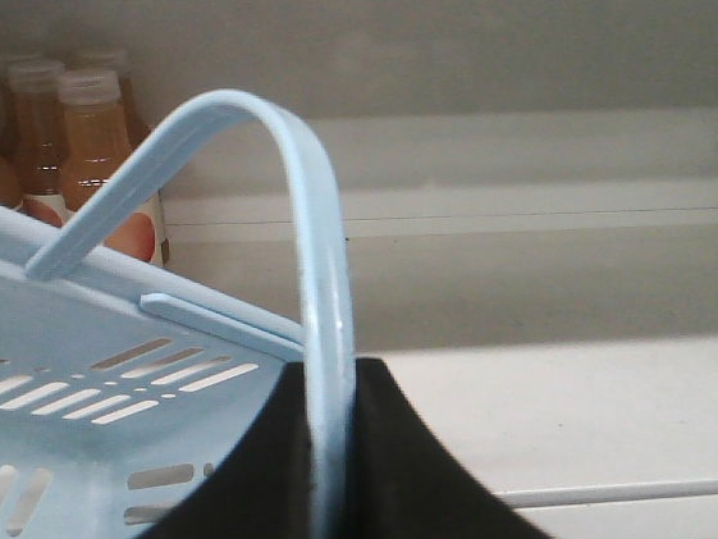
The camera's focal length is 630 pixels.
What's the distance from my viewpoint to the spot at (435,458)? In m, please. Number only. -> 0.084
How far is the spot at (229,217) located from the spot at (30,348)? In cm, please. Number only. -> 44.3
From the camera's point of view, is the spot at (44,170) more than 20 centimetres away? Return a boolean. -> True
